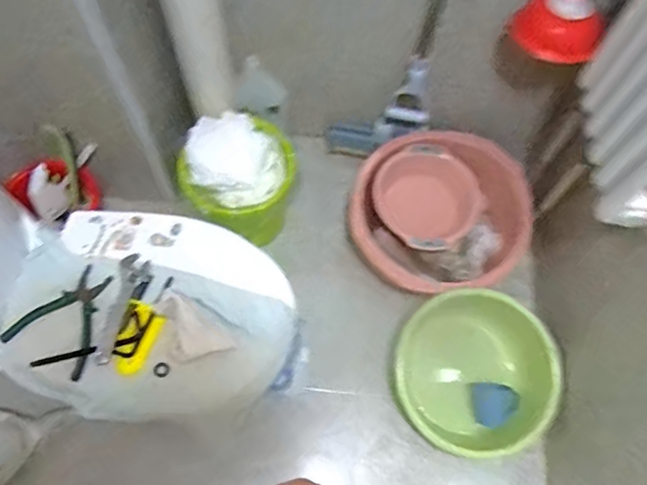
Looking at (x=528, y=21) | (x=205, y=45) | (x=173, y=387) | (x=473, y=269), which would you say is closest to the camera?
(x=173, y=387)

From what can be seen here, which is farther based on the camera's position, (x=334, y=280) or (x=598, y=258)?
(x=334, y=280)

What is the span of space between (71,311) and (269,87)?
69.9 centimetres

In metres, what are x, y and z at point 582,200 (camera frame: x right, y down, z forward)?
(0.571, -0.094, 1.183)

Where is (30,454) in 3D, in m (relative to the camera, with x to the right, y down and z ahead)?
(-0.613, 0.442, 1.119)

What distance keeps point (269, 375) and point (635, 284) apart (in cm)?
72.2

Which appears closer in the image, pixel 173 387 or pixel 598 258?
pixel 173 387

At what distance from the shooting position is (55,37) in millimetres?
1049

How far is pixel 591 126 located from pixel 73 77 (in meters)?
1.029

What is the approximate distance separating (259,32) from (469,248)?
69.4cm

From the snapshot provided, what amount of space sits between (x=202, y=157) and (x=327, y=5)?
0.433m

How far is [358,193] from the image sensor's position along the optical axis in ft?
4.331

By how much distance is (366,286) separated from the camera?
1.292 meters

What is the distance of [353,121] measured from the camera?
1394 millimetres

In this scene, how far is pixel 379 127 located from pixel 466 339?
576mm

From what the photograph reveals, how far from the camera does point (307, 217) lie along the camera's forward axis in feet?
4.522

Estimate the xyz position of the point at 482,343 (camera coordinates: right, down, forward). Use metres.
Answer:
(0.357, 0.228, 1.205)

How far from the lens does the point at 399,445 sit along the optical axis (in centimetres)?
118.1

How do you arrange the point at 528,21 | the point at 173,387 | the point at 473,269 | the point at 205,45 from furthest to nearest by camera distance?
the point at 473,269 > the point at 205,45 > the point at 528,21 > the point at 173,387

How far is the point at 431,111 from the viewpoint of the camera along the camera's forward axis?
52.18 inches

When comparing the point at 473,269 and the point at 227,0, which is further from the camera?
the point at 473,269

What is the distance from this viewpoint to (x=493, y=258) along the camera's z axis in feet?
4.268

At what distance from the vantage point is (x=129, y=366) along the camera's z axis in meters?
0.845
